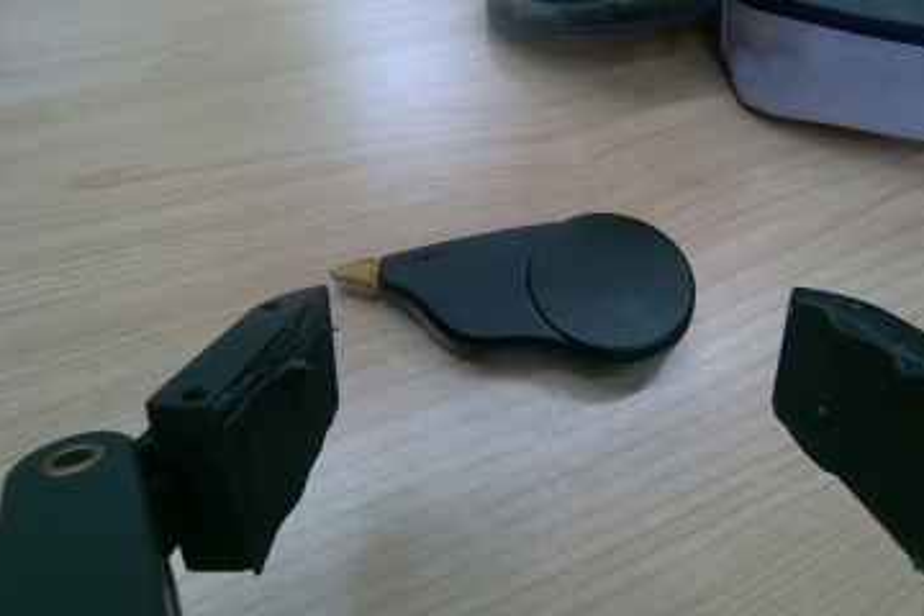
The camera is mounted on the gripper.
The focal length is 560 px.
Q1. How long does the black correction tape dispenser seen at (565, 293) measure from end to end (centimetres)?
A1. 10.0 centimetres

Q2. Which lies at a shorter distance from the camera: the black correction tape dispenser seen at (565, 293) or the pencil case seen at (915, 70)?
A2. the black correction tape dispenser

